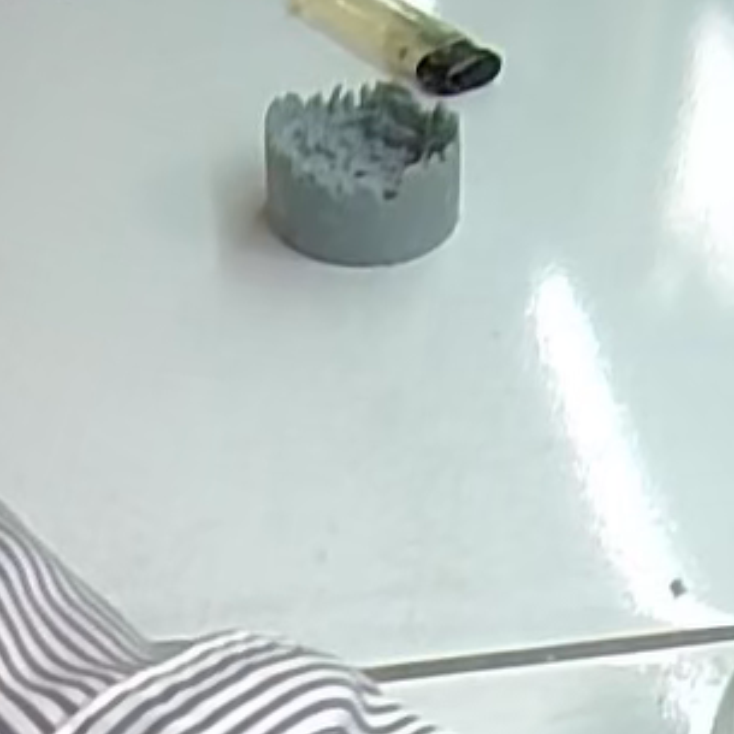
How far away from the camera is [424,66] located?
0.407 m

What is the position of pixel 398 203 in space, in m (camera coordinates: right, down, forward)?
(0.007, -0.040, 0.330)

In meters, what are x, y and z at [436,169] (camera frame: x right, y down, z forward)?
(0.017, -0.048, 0.331)

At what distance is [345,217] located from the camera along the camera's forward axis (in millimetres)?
331

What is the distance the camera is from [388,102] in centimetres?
36.2

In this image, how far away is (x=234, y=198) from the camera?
36.2 centimetres

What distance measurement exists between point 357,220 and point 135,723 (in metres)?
0.187

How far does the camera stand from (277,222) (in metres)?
0.344

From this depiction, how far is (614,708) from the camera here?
24.7 centimetres

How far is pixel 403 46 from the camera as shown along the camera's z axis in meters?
0.408

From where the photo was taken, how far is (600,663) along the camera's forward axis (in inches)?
10.03

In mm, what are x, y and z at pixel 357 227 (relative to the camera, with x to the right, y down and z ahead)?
(-2, -34, 332)

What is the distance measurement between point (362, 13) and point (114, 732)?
1.025 ft

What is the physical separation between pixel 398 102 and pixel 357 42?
71 mm

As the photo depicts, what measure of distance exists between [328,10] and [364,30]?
1.5cm

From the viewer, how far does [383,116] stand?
1.188 ft
